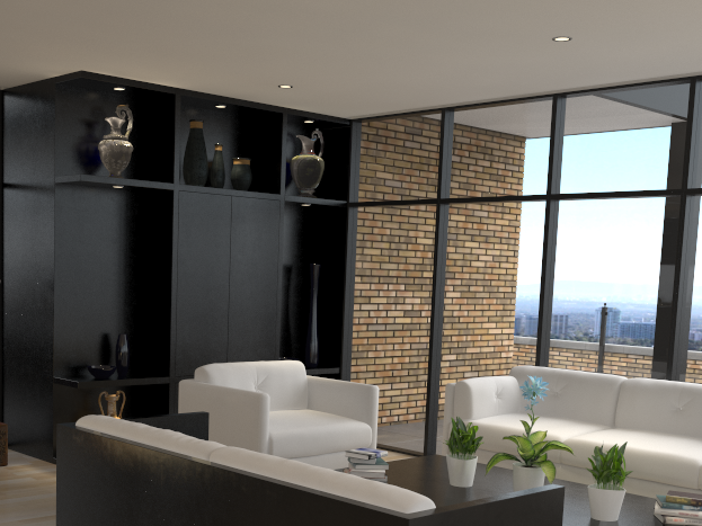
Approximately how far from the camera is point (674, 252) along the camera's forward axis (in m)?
6.62

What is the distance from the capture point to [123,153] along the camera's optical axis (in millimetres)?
7072

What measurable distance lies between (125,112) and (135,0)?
2.49 meters

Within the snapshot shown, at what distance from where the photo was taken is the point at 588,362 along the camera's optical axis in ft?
22.9

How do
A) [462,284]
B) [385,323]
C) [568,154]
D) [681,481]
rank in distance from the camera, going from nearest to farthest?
1. [681,481]
2. [568,154]
3. [462,284]
4. [385,323]

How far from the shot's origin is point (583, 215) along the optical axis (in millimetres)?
7090

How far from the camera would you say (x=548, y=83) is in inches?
272

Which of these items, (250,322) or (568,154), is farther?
(250,322)

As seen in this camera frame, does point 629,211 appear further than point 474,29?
Yes

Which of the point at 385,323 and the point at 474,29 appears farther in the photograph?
the point at 385,323

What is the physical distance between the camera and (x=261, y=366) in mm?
6419

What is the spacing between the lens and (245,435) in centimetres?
570

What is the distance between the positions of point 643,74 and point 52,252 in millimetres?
4100

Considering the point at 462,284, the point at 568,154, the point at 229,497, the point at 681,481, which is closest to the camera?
the point at 229,497

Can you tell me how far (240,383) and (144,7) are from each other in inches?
92.2

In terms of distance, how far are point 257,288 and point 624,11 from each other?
12.3 ft

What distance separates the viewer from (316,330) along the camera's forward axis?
8530 millimetres

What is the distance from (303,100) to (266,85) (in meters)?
0.65

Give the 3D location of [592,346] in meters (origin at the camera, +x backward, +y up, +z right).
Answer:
(-6.98, -0.58, 1.66)

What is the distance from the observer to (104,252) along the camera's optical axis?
728cm

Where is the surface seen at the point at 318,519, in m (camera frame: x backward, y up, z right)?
(-3.07, -0.81, -0.10)

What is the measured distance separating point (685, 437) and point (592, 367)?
106 centimetres

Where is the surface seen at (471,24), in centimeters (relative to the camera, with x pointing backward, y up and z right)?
(-536, 121, 61)
